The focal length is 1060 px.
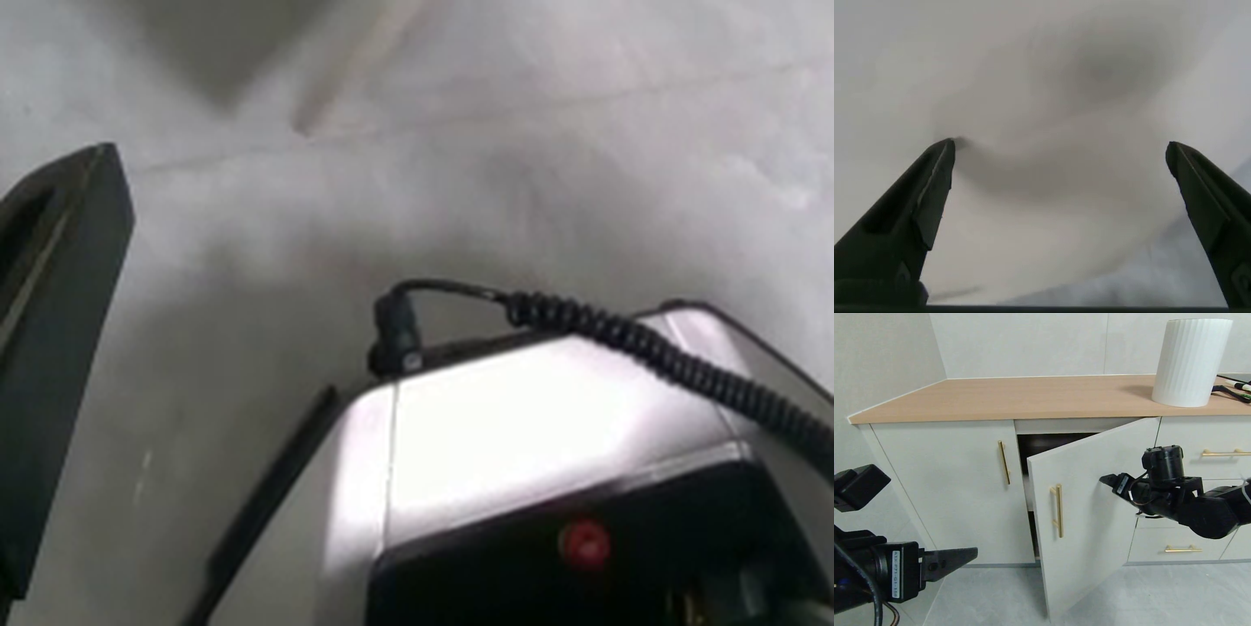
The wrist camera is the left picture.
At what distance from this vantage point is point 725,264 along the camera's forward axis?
928 millimetres

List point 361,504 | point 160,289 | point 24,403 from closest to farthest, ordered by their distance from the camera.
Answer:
point 24,403
point 361,504
point 160,289

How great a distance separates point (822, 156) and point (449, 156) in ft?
1.211

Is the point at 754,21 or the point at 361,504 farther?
the point at 754,21

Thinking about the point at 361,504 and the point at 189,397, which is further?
the point at 189,397

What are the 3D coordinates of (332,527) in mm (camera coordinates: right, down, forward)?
(-45, 114, 579)

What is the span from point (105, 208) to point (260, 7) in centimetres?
72.7

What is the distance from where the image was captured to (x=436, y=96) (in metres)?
0.865

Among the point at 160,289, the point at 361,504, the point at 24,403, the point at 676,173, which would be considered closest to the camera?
the point at 24,403

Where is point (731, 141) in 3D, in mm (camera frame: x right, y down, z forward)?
(286, -156, 941)

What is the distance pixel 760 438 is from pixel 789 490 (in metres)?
0.037

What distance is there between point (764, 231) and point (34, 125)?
624 mm

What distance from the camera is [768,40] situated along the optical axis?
3.158ft

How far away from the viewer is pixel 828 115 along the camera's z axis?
975 mm

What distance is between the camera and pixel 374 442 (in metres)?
0.585

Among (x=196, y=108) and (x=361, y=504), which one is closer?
(x=361, y=504)

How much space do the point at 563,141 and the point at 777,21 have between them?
0.859ft

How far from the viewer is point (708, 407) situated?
0.632 meters

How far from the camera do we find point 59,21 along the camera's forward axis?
787mm

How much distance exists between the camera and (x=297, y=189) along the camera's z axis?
826mm

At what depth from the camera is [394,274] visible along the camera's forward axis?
84.4 centimetres

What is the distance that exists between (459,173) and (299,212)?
137 mm

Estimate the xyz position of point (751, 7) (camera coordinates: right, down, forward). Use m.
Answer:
(0.314, -0.286, 0.961)
